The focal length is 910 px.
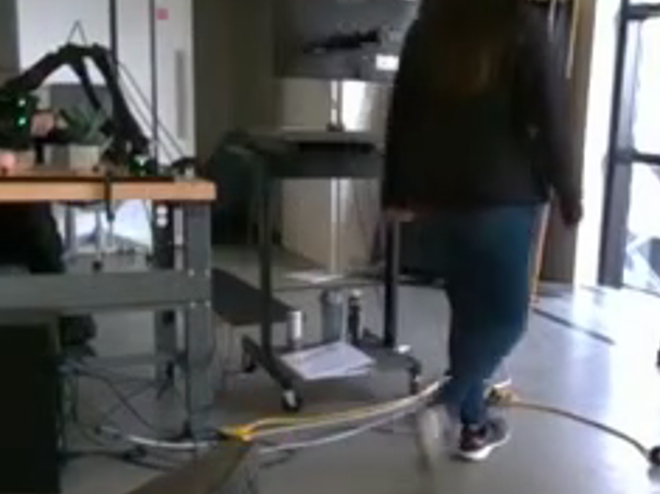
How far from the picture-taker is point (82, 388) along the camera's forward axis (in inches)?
122.03

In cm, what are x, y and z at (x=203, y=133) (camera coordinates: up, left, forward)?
(54.3, 59.5, 462.0)

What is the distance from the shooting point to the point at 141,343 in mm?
3396

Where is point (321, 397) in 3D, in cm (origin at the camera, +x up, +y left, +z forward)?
(-51.7, 2.1, 311.5)

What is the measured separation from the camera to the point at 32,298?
8.216ft

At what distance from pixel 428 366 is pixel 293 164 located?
3.228 feet

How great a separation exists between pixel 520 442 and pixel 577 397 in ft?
1.52

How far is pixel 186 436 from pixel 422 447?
712 mm

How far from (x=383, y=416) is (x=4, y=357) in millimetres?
1145

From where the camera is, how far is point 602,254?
14.893ft

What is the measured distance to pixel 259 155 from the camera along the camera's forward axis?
281.5 cm

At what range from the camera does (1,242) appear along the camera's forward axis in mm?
2834

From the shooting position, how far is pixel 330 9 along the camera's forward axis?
9.004 feet

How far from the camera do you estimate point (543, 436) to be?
277.5 centimetres

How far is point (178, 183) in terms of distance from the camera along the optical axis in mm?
2121

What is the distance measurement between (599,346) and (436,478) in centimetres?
144.8

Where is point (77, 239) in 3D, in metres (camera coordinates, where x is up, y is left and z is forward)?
(0.013, 0.744, 2.855)
